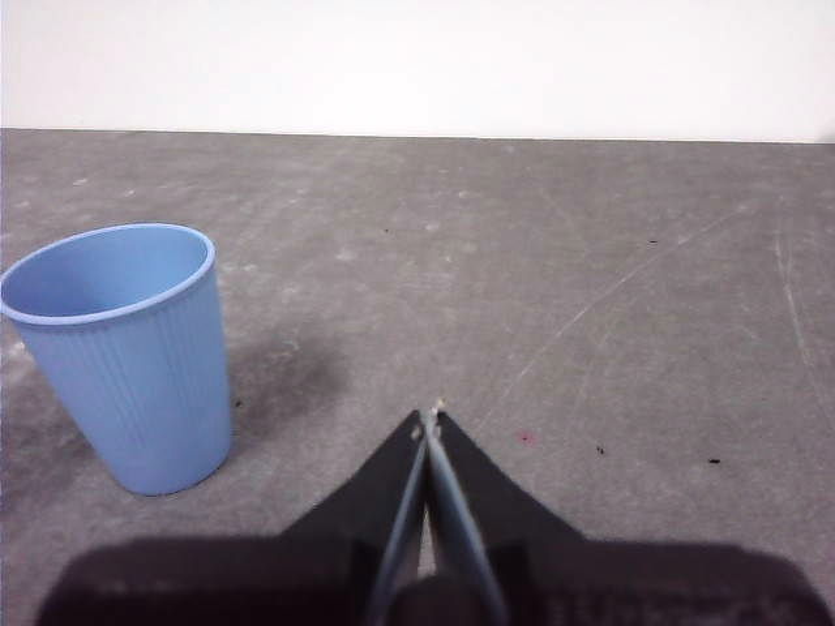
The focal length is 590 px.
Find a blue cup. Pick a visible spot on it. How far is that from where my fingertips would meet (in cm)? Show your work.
Where the fingertips would meet: at (427, 424), depth: about 13.4 cm
Blue cup: at (149, 401), depth: about 24.0 cm
Forward = object depth - fingertip depth = 24.0 - 13.4 = 10.6 cm
Right of the fingertips: about -11.3 cm
Down from the fingertips: about 1.1 cm
Straight-line distance = sqrt(forward^2 + right^2 + down^2) = sqrt(10.6^2 + (-11.3)^2 + 1.1^2) = 15.5 cm
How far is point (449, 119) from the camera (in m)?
0.708
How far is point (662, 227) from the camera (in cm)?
49.1
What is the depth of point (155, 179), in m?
0.637
